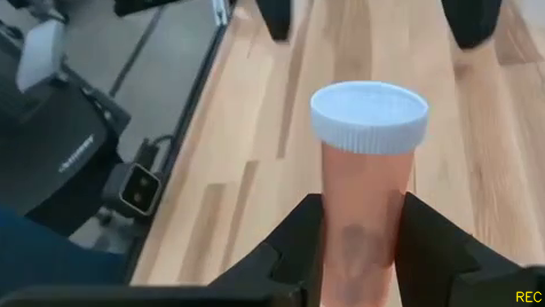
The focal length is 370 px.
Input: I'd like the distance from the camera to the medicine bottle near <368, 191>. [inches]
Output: Estimated at 3.1 in.
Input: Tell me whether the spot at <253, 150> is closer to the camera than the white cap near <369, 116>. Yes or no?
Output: No
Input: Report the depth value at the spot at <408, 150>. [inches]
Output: It's 2.9 in away.
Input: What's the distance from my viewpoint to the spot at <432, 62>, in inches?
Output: Maybe 15.2 in.
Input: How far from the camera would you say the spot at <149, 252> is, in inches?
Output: Looks like 15.6 in.
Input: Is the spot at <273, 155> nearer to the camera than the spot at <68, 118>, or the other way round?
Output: It's the spot at <273, 155>.
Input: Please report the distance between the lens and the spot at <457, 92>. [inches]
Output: About 13.8 in.
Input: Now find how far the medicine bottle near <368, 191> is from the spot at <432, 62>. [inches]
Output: I'd say 14.1 in.
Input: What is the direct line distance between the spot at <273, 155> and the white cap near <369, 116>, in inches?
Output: They're about 13.1 in apart.
